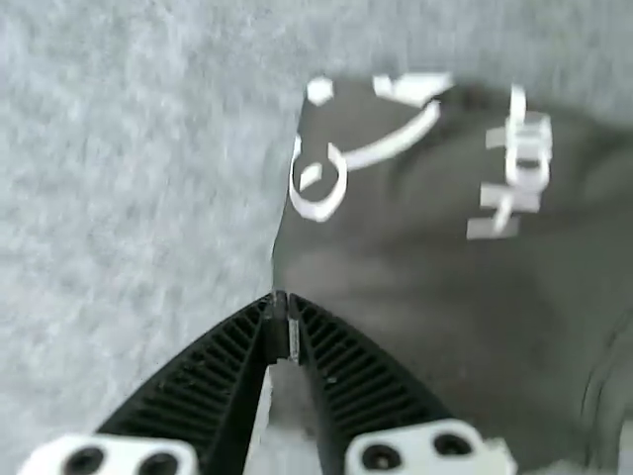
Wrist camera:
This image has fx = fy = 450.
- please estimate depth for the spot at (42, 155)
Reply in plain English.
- From where the picture was taken, the spot at (42, 155) is about 18.1 cm away.
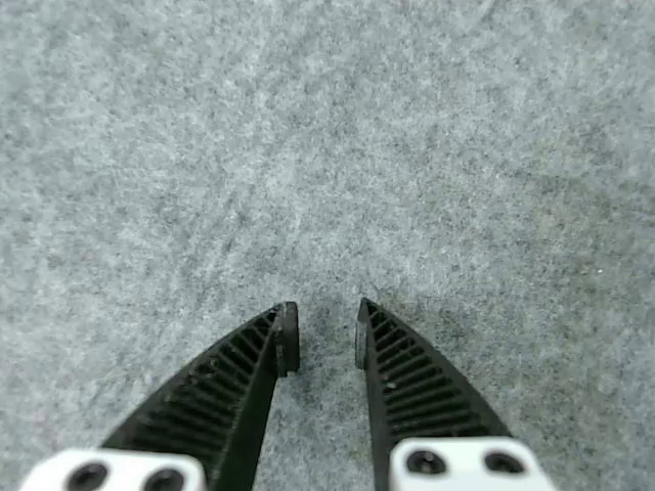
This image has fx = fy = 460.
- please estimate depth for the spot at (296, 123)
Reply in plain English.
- From where the picture was taken, the spot at (296, 123) is about 15.2 cm away.
